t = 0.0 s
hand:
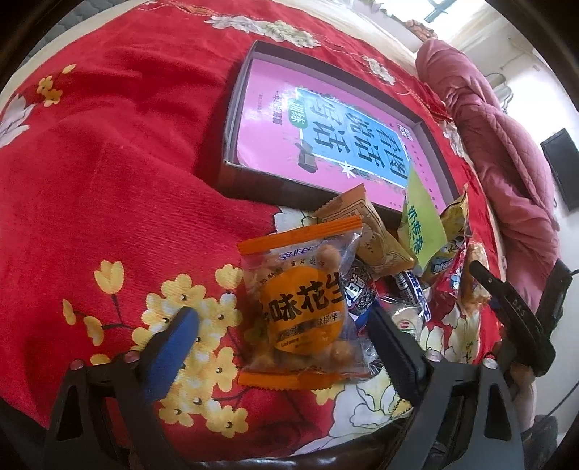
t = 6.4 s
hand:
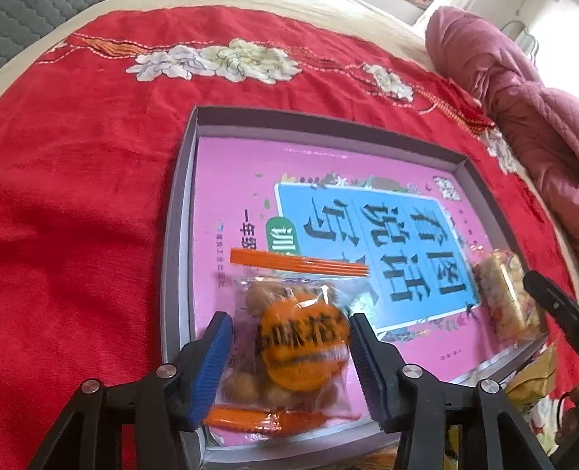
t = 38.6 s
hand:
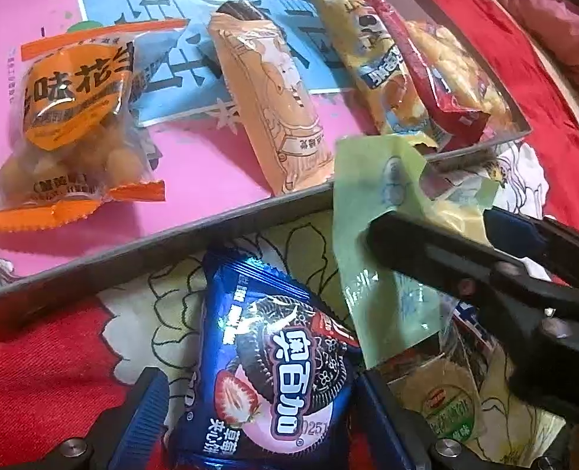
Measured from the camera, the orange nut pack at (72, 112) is 9.0 cm away.
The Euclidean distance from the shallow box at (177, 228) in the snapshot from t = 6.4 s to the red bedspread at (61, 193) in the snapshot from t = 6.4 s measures 8.7 cm.
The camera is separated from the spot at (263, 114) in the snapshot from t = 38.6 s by 12.7 cm.
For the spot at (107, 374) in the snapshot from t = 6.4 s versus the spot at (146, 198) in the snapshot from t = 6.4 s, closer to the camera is the spot at (107, 374) in the snapshot from t = 6.4 s.
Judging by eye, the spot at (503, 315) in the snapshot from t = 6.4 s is 16.6 cm from the camera.
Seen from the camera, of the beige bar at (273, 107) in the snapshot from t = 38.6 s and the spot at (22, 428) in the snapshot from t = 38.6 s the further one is the beige bar at (273, 107) in the snapshot from t = 38.6 s.
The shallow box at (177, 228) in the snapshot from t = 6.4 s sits 13.3 cm from the camera.
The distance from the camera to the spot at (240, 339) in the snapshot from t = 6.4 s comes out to 10.9 cm.
